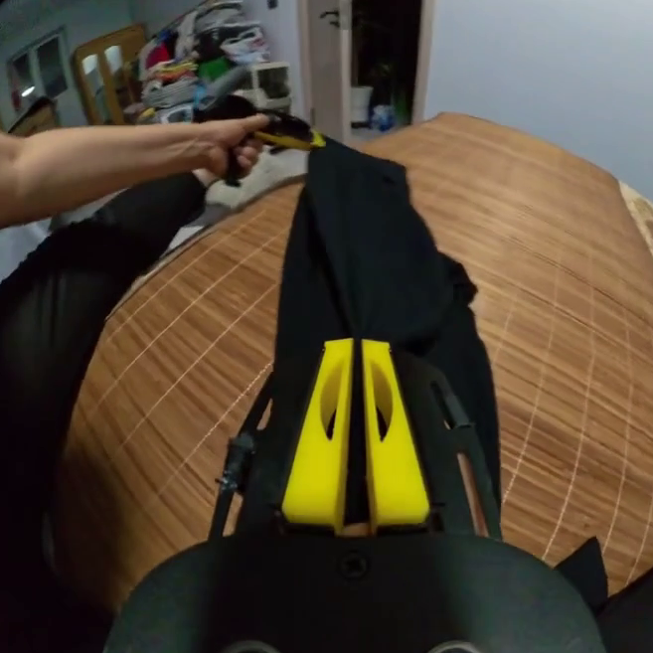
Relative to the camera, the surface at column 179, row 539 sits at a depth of 20.4 cm.
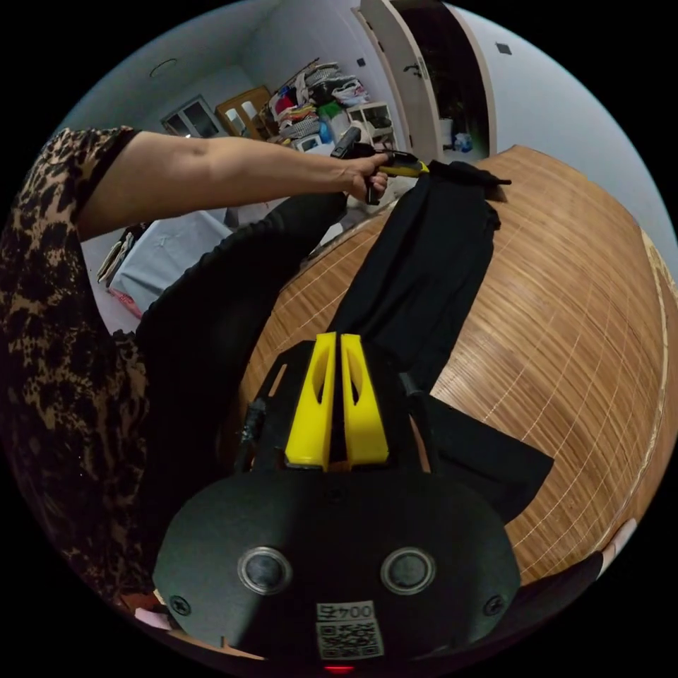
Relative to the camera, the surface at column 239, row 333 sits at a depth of 36.6 cm.
